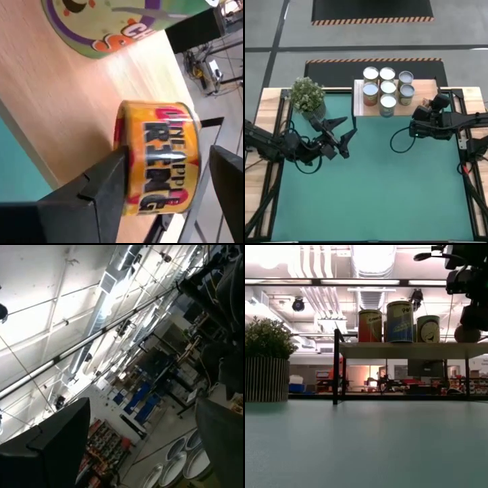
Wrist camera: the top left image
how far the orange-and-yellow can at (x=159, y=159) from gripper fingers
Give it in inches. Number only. 0.5
